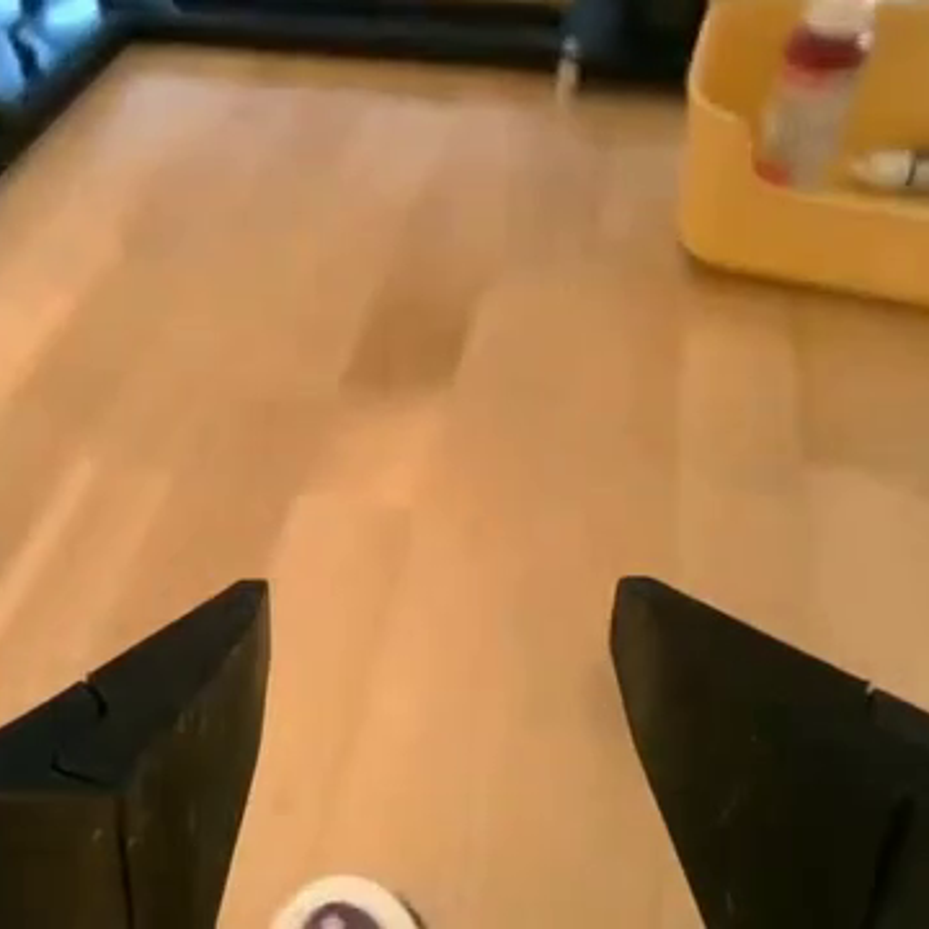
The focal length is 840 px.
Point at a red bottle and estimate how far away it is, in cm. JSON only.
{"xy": [829, 42], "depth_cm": 36.6}
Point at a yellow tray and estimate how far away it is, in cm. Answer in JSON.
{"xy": [881, 246], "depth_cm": 34.6}
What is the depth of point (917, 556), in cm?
29.2
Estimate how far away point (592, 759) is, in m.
0.251
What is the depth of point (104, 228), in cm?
43.9
